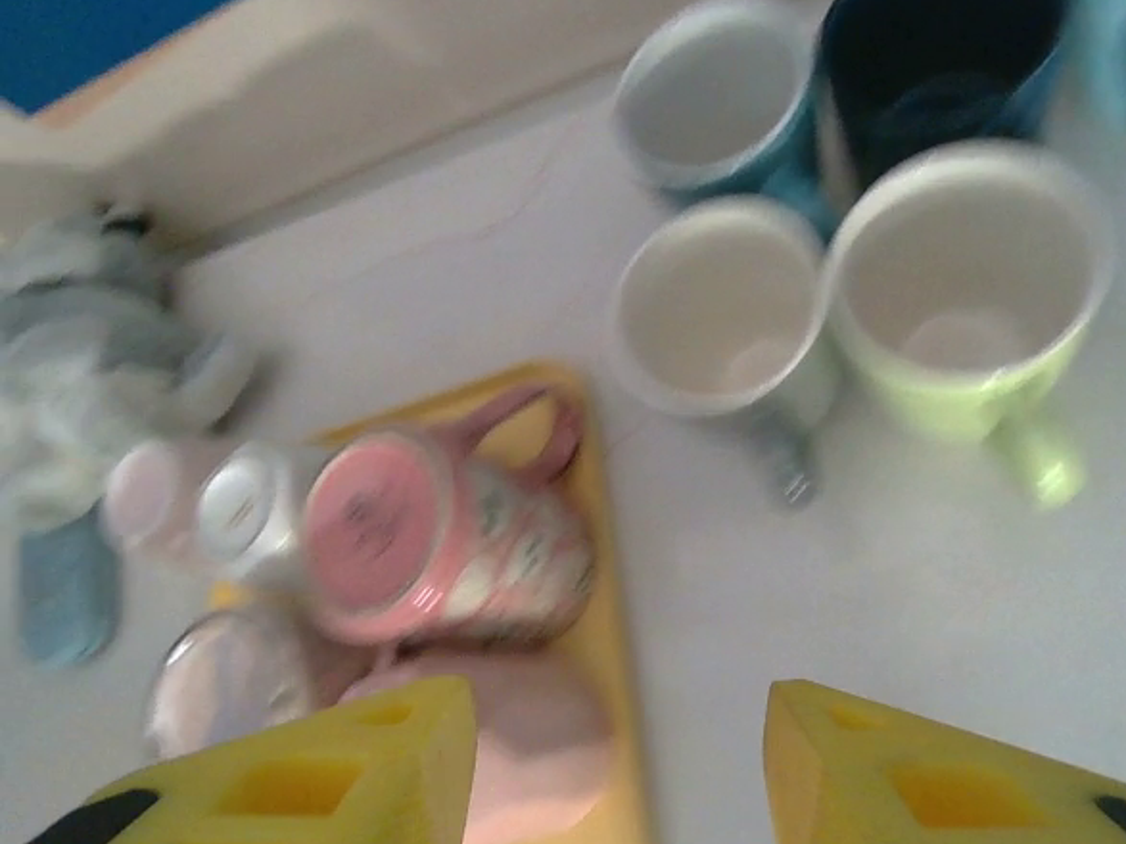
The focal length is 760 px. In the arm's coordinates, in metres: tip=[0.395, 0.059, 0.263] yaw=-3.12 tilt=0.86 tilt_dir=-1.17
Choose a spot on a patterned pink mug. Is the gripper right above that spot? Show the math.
Patterned pink mug: at (432, 539)
Going straight down, the gripper lands at: (857, 695)
Error right in the picture ≈ -0.130 m
Error up in the picture ≈ 0.054 m
Picture right, in the arm's axes = (cos(yaw), sin(yaw)) = (cos(-3.12), sin(-3.12)) = (-1.000, -0.022)
Picture up, in the arm's axes = (-sin(yaw), cos(yaw)) = (0.022, -1.000)
Move = error right * picture right + error up * picture up = -0.130 * (-1.000, -0.022) + 0.054 * (0.022, -1.000) = (0.131, -0.051) m
Target = tip + move = (0.395, 0.059) + (0.131, -0.051) = (0.526, 0.008) m
Length of the move = sqrt(0.131^2 + (-0.051)^2) = 0.141 m
Lined up (within 0.02 m)? 0.141 >= 0.02, so no
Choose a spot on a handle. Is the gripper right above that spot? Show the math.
Handle: at (1046, 463)
Going straight down, the gripper lands at: (857, 695)
Error right in the picture ≈ 0.072 m
Error up in the picture ≈ 0.067 m
Picture right, in the arm's axes = (cos(yaw), sin(yaw)) = (cos(-3.12), sin(-3.12)) = (-1.000, -0.022)
Picture up, in the arm's axes = (-sin(yaw), cos(yaw)) = (0.022, -1.000)
Move = error right * picture right + error up * picture up = 0.072 * (-1.000, -0.022) + 0.067 * (0.022, -1.000) = (-0.071, -0.069) m
Target = tip + move = (0.395, 0.059) + (-0.071, -0.069) = (0.324, -0.010) m
Length of the move = sqrt((-0.071)^2 + (-0.069)^2) = 0.099 m
Lined up (within 0.02 m)? 0.099 >= 0.02, so no
